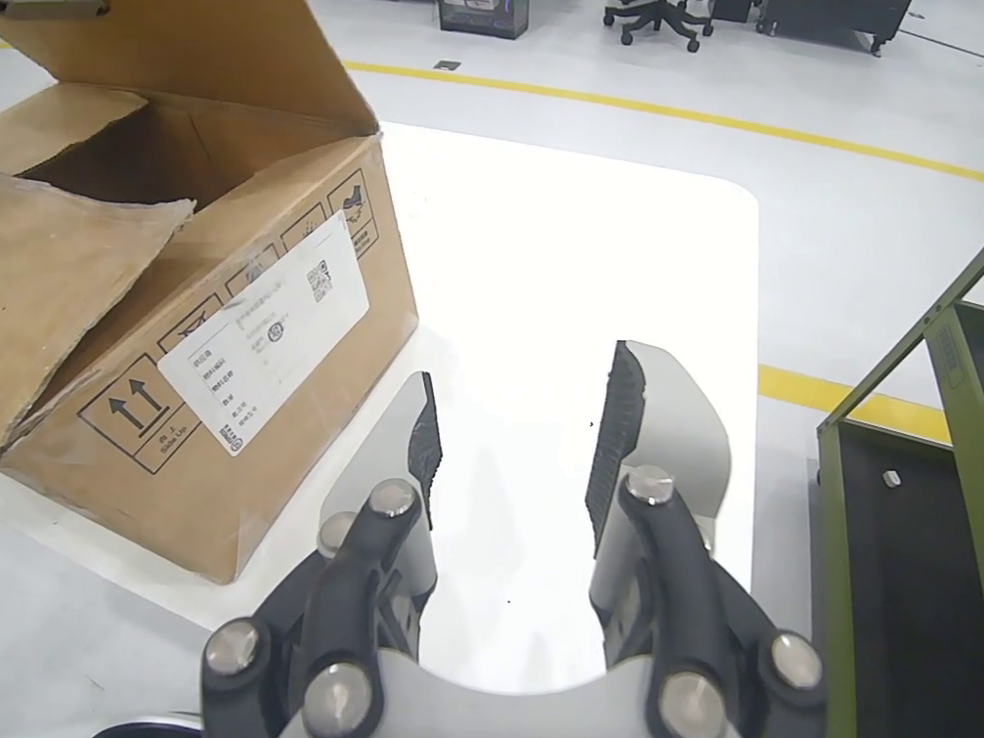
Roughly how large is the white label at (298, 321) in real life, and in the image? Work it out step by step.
Real size ≈ 12.4 cm
Opposite edges: (194, 411), (360, 269)
Size in the image = √((360 - 194)² + (411 - 269)²) = 218 px
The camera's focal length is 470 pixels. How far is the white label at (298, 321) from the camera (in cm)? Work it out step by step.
Depth = focal length · real size / size in the image = 470 · 12.4 / 218 = 26.7 cm
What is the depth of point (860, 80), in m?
2.451
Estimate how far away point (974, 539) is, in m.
0.494
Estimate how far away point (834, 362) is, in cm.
121.1
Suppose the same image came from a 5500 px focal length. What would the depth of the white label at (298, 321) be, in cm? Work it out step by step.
Depth = focal length · real size / size in the image = 5500 · 12.4 / 218 = 312.8 cm
